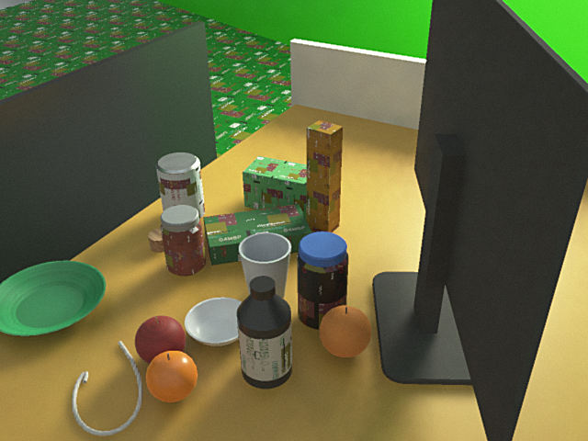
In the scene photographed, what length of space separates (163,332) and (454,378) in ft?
1.21

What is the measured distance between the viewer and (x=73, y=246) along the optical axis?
1374mm

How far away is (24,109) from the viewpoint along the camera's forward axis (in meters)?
1.16

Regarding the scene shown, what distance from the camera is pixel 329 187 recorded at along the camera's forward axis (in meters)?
0.98

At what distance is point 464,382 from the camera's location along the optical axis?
754 millimetres

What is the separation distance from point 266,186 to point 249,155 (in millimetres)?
236

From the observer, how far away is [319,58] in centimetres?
142.9

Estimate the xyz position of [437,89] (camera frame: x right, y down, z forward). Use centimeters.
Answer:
(20.0, -18.2, 84.1)

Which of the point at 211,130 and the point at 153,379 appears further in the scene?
the point at 211,130

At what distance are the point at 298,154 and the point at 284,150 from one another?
3.7 cm

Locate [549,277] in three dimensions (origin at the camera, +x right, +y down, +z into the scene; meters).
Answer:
(0.183, 0.041, 0.434)

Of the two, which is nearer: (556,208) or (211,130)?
(556,208)

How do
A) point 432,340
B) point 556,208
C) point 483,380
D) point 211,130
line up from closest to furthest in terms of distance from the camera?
point 556,208 < point 483,380 < point 432,340 < point 211,130

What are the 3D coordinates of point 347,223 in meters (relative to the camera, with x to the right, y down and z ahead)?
(0.095, 0.006, 1.068)

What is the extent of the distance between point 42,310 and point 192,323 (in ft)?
0.75

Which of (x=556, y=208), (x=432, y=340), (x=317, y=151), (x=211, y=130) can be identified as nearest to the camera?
(x=556, y=208)

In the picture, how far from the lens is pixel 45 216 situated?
127.9 centimetres

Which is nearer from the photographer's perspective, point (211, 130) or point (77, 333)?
point (77, 333)

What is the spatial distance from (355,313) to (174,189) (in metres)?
0.41

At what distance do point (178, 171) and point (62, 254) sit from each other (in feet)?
1.62

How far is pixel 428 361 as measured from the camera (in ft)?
2.56

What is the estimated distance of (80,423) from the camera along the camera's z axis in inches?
28.04

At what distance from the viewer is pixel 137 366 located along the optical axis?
793 mm
